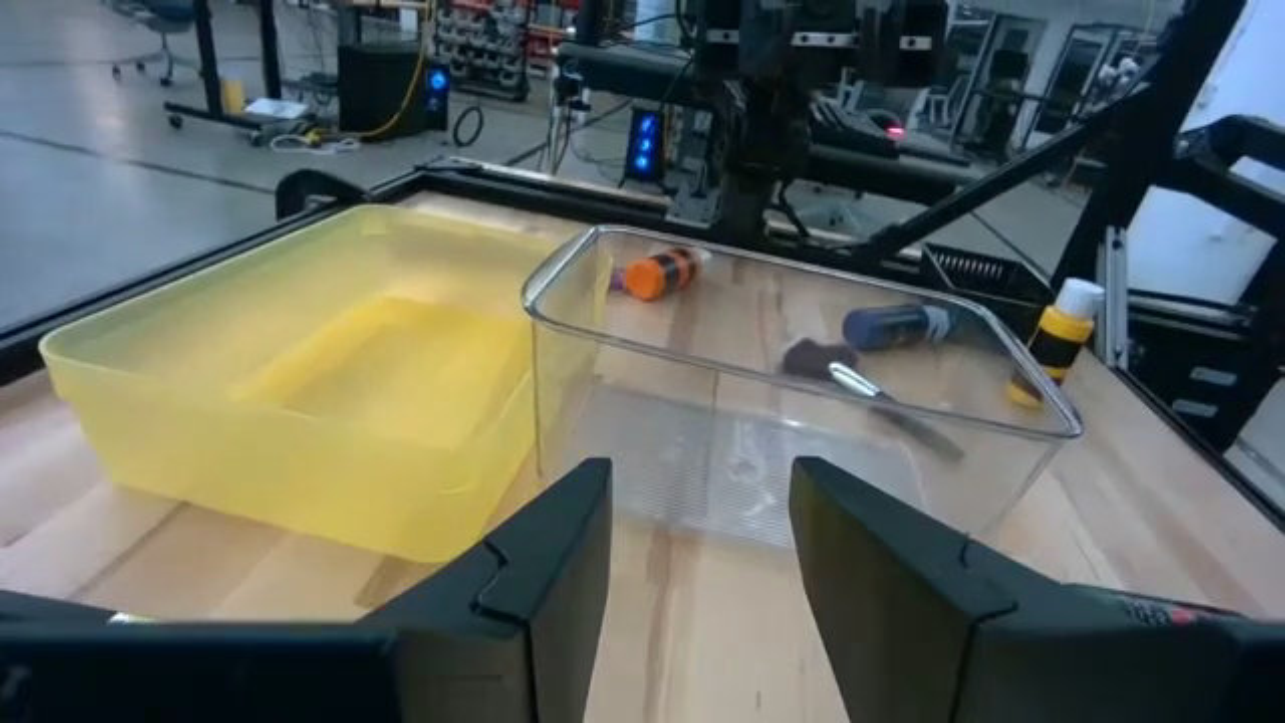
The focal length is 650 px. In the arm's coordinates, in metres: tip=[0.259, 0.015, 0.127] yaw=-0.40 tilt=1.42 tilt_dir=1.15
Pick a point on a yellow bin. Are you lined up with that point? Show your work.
Yellow bin: at (296, 390)
Spot straight below the gripper: below the image
Error right in the image ~ -0.192 m
Error up in the image ~ 0.230 m
Image right, in the arm's axes = (cos(yaw), sin(yaw)) = (cos(-0.40), sin(-0.40)) = (0.921, -0.389)
Image up, in the arm's axes = (-sin(yaw), cos(yaw)) = (0.389, 0.921)
Move = error right * image right + error up * image up = -0.192 * (0.921, -0.389) + 0.230 * (0.389, 0.921) = (-0.087, 0.287) m
New position = tip + move = (0.259, 0.015) + (-0.087, 0.287) = (0.172, 0.302) m
Distance to move = sqrt((-0.087)**2 + 0.287**2) = 0.300 m
Lined up (within 0.02 m)? 0.300 >= 0.02, so no
